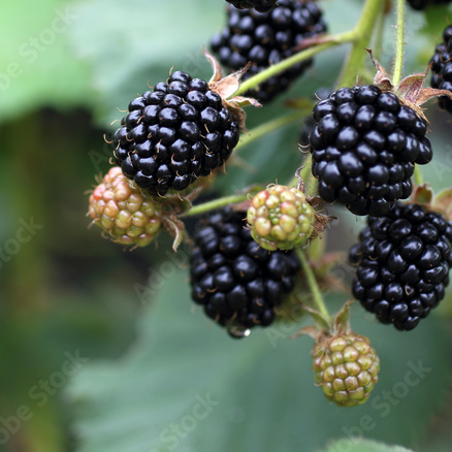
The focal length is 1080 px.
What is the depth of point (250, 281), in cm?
19.1
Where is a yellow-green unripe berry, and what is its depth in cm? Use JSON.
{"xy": [346, 368], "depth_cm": 18.3}
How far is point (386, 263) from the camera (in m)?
0.183
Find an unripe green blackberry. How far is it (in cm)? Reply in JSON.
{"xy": [124, 211], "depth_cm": 18.7}
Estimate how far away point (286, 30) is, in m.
0.210
